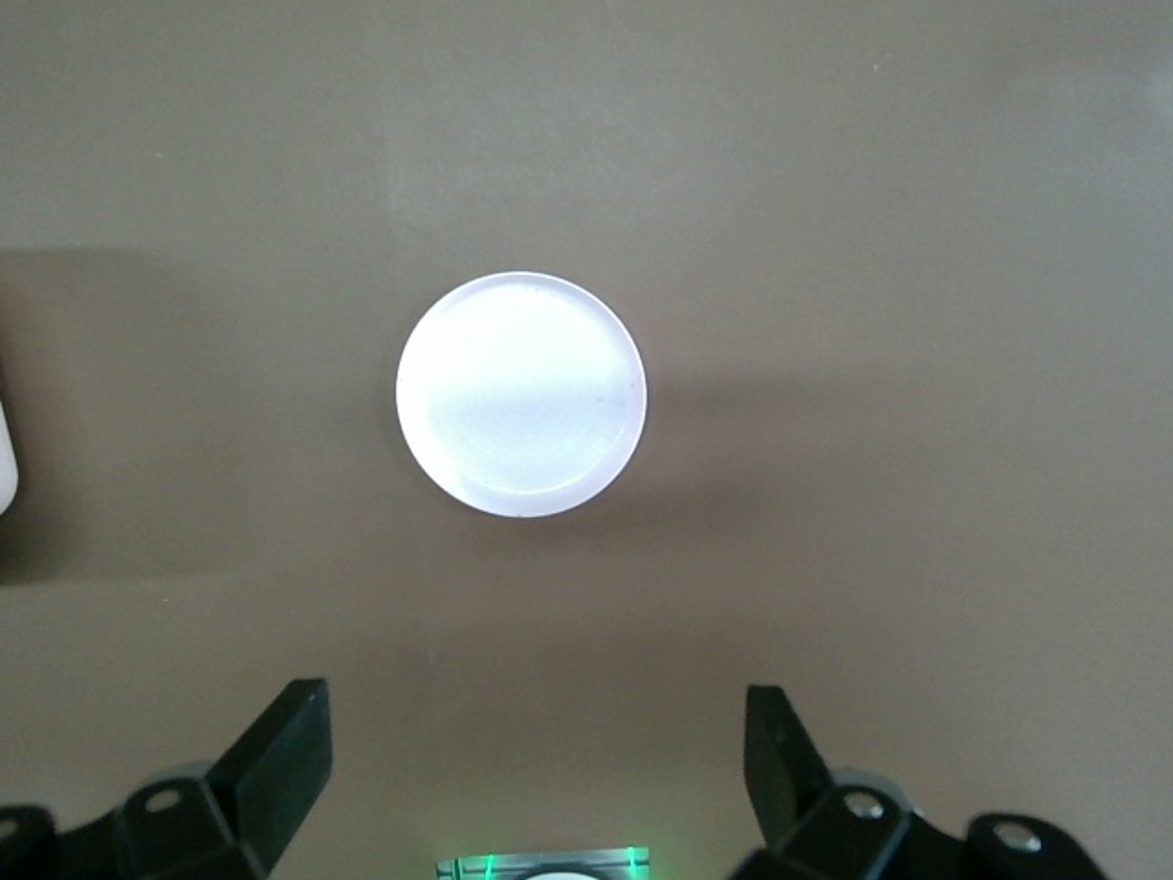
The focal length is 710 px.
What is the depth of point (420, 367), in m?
0.53
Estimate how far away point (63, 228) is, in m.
0.51
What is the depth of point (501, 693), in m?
0.61
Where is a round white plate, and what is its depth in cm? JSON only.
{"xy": [519, 385], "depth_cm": 54.1}
